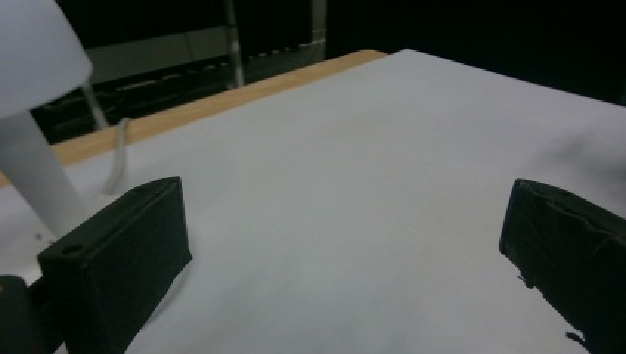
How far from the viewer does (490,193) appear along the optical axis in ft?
1.005

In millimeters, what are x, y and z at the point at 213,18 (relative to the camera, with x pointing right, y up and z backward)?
(-473, 753, -1509)

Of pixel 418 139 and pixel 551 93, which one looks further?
pixel 551 93

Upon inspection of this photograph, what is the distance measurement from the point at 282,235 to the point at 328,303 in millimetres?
69

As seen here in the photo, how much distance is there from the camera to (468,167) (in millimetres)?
338

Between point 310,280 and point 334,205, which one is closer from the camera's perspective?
point 310,280

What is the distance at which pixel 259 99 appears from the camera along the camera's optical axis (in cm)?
45.4

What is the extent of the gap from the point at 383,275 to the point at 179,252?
181mm

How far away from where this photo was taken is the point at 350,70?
54.8cm

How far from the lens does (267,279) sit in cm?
23.0

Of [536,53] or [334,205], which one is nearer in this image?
[334,205]

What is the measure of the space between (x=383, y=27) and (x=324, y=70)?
1.974 feet

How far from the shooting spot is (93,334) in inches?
2.32

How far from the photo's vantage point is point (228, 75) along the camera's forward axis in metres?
1.719

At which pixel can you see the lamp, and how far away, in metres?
(25,108), 0.126 metres

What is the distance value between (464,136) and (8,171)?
0.408 meters

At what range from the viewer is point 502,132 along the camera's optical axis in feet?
1.298

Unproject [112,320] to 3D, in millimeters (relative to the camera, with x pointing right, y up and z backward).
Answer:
(-39, -28, -62)
